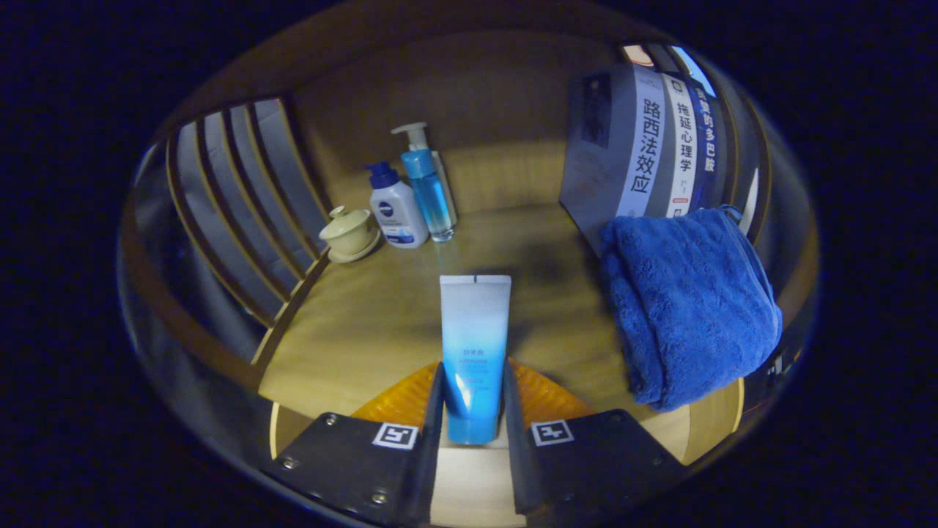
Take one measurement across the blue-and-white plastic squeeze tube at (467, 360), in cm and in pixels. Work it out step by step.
Real span ≈ 3.6 cm
Opposite edges: (442, 360), (506, 360)
Apparent span = 506 - 442 = 64 px
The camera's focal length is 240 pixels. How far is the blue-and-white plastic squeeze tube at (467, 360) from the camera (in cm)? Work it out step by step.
Depth = focal length · real span / apparent span = 240 · 3.6 / 64 = 13.5 cm
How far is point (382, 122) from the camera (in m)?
0.258
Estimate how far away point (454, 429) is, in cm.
12.2
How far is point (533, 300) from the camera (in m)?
0.221
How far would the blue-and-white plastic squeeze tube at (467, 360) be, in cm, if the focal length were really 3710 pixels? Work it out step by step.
Depth = focal length · real span / apparent span = 3710 · 3.6 / 64 = 208.7 cm
